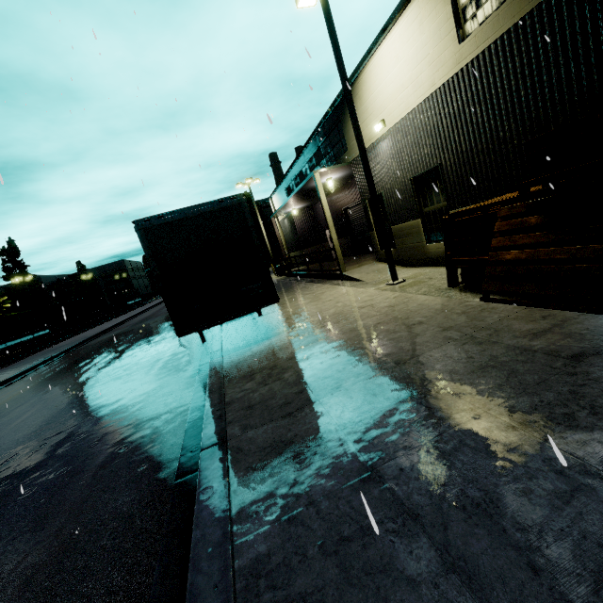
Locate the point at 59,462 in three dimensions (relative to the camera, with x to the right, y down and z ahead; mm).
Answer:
(-4186, 2783, 5223)

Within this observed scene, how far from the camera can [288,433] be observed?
11.5ft

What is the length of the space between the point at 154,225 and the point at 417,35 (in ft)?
30.4

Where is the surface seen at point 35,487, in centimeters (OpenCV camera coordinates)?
(-409, 286, 464)

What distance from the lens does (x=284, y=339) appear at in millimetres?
7336

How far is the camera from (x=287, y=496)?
2.62 meters

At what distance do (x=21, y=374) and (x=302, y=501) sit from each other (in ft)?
71.7

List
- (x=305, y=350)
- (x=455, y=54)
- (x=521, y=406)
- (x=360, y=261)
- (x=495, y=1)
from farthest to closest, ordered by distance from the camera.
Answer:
(x=360, y=261), (x=455, y=54), (x=495, y=1), (x=305, y=350), (x=521, y=406)

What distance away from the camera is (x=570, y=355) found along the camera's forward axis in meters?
3.31

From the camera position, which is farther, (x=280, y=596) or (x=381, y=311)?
(x=381, y=311)

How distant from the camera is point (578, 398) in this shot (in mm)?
2689

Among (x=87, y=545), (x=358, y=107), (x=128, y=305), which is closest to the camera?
(x=87, y=545)

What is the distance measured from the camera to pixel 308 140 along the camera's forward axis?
17.9 metres

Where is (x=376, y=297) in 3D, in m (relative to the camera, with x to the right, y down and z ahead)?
(2.15, -0.12, 8.64)

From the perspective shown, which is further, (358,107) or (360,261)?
(360,261)

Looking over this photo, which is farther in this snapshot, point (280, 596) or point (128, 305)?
point (128, 305)

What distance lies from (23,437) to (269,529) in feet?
26.1

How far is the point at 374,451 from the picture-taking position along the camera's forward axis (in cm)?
282

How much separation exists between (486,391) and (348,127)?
13859mm

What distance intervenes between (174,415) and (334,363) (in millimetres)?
3161

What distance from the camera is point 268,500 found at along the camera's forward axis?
2.64 metres

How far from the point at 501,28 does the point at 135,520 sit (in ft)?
36.4

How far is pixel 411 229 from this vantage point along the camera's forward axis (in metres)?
12.0
